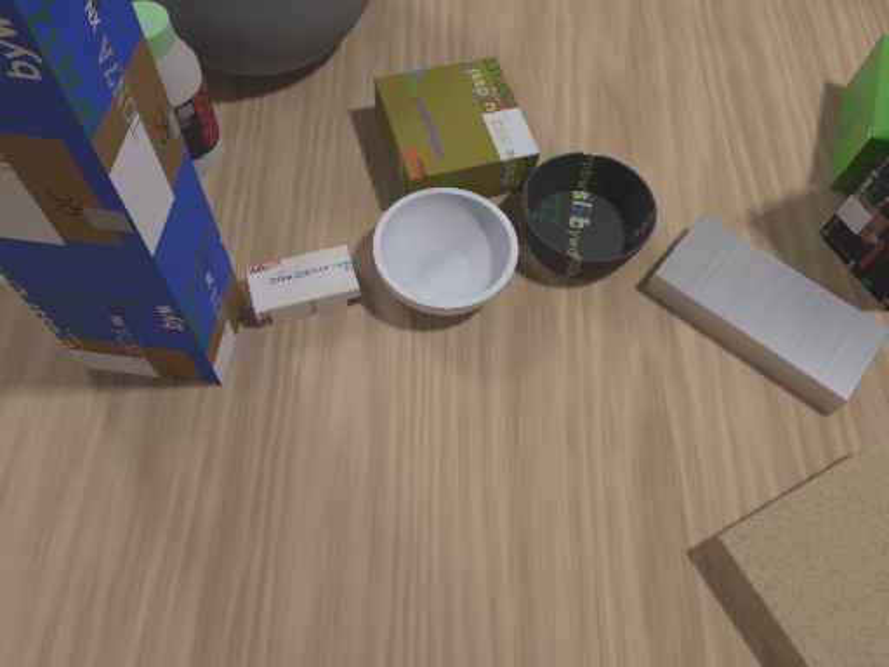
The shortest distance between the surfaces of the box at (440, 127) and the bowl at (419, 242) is 0.4 centimeters.
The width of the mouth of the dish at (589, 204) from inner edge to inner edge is 7.6 centimeters.
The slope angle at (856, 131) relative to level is 90°.
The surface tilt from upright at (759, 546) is 90°.
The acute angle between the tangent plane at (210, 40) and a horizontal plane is 80°.
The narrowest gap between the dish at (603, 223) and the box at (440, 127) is 0.5 centimeters.
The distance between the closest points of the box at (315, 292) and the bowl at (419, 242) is 1.3 centimeters.
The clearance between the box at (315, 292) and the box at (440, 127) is 4.9 centimeters.
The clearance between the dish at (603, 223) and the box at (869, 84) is 13.4 centimeters.
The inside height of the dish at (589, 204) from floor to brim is 2.8 centimeters.
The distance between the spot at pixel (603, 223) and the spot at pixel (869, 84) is 19.9 centimeters.
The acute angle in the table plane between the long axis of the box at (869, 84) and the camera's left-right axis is 70°.
